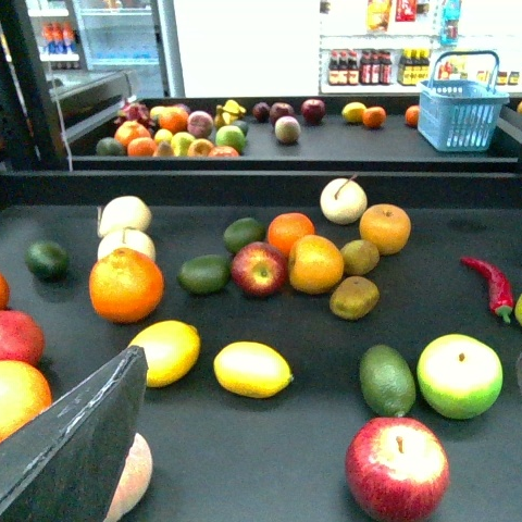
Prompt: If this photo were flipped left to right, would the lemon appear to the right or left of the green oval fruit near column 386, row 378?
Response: Right.

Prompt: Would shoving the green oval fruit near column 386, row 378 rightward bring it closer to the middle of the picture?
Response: No.

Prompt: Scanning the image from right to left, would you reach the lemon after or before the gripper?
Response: After.

